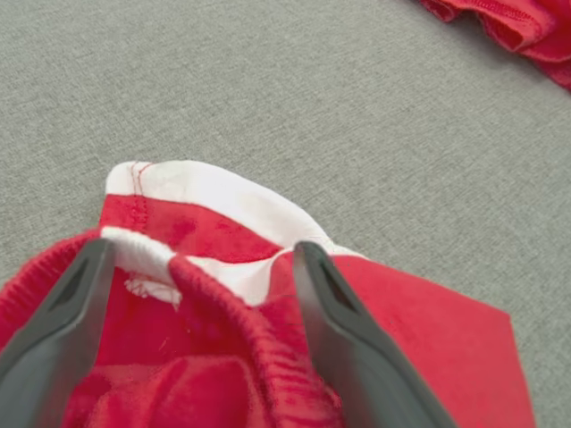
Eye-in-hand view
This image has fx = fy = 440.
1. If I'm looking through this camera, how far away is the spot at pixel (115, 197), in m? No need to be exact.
0.15 meters
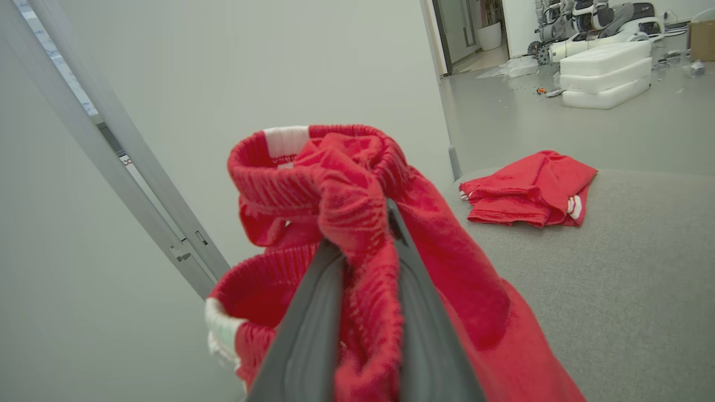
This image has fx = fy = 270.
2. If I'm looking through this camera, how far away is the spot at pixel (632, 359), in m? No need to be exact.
0.23 meters
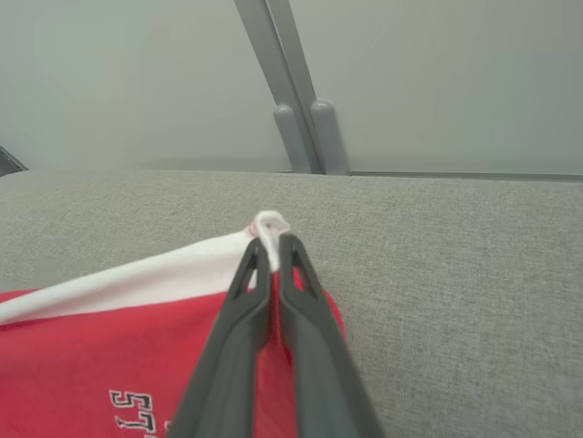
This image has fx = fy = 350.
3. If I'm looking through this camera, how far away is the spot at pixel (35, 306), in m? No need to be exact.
0.20 meters
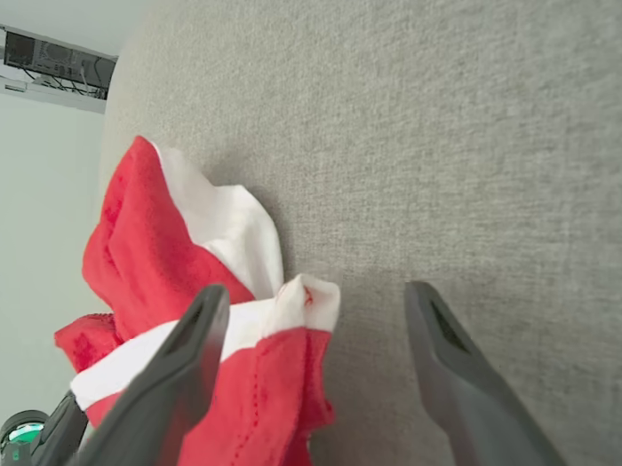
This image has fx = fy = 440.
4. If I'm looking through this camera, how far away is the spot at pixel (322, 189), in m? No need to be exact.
0.16 meters
